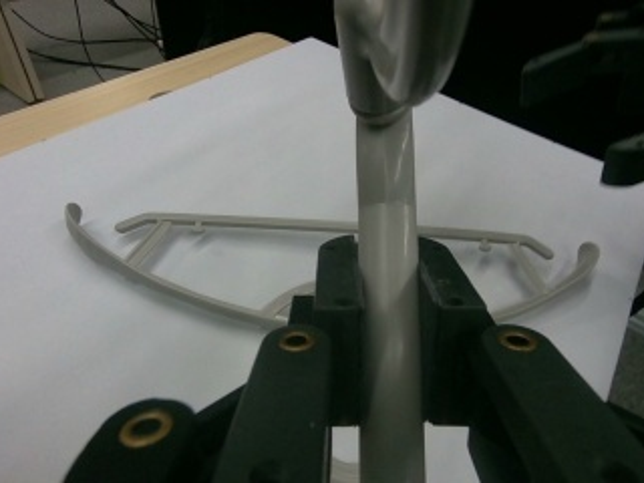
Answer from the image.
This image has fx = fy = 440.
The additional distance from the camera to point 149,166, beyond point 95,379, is 13.8 centimeters.
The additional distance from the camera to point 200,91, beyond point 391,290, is 40.6 centimeters.
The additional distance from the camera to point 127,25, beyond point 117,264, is 157.0 centimeters.
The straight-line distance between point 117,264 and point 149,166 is 12.6 centimeters.
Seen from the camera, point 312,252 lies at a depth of 35.1 centimeters.
